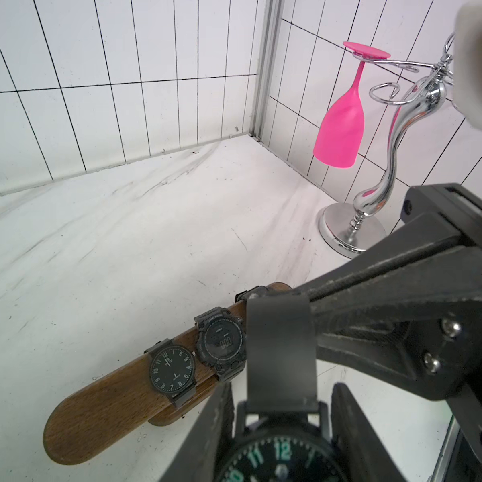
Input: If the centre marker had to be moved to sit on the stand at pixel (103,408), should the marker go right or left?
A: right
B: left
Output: B
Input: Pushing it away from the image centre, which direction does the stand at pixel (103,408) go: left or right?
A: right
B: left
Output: B
